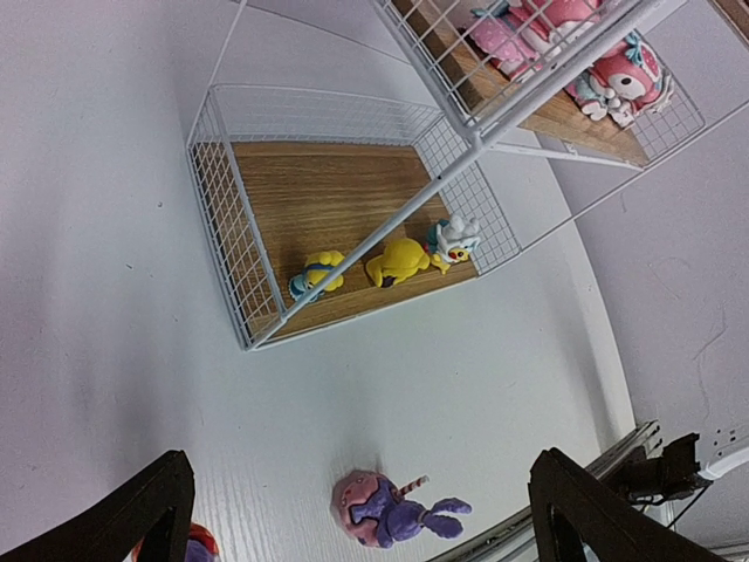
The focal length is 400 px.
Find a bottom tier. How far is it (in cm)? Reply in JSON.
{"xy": [321, 198], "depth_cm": 38.1}
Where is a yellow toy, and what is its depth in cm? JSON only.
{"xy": [404, 258], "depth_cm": 34.0}
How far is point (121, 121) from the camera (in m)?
0.304
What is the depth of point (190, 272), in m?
0.292
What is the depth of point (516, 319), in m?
0.498
